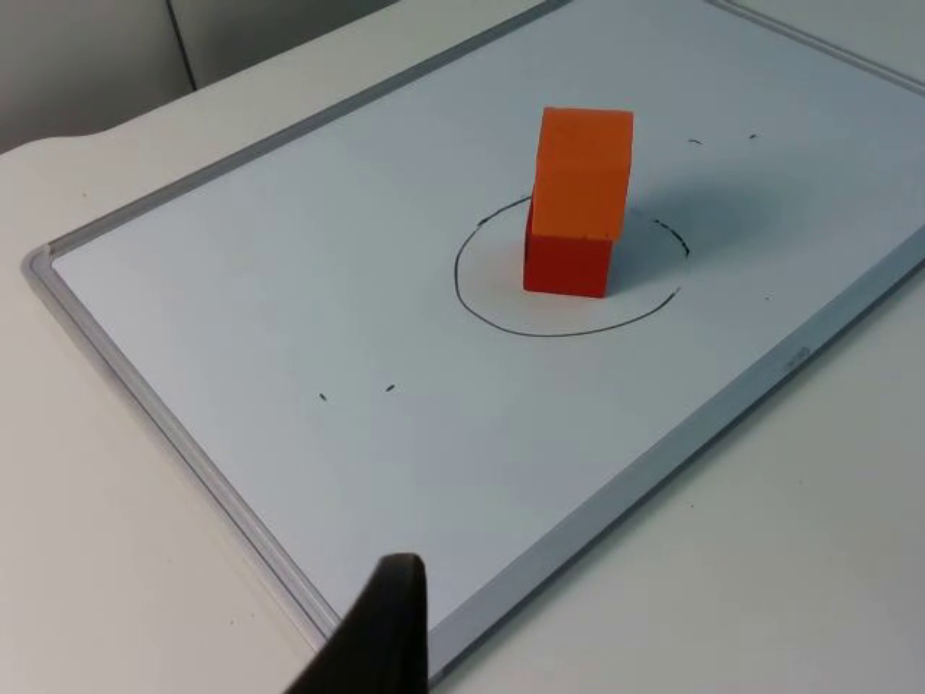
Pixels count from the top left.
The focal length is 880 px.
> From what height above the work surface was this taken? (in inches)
approx. 15 inches
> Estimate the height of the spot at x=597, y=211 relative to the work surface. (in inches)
approx. 3 inches
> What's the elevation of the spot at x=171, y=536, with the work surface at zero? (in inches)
approx. 0 inches
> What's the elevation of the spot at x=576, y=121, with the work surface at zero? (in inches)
approx. 4 inches
